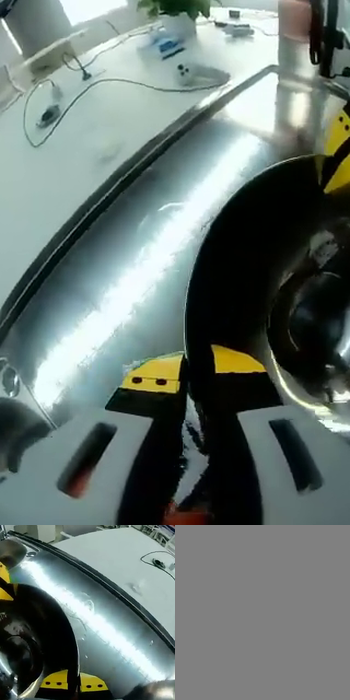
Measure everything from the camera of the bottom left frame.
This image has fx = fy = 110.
What's the depth to the spot at (132, 572) in centimeters? Just the number.
40.5

From the camera's point of view, is the spot at (123, 579) or the spot at (66, 568) farther away?
spot at (123, 579)

Please give distance of the spot at (19, 566) from the spot at (120, 656). [centimeters] Just the number.
36.7

Not the pixel distance, the real one: how far is the spot at (66, 568) from the spot at (48, 579) in centimeters? Just the number.
6.4

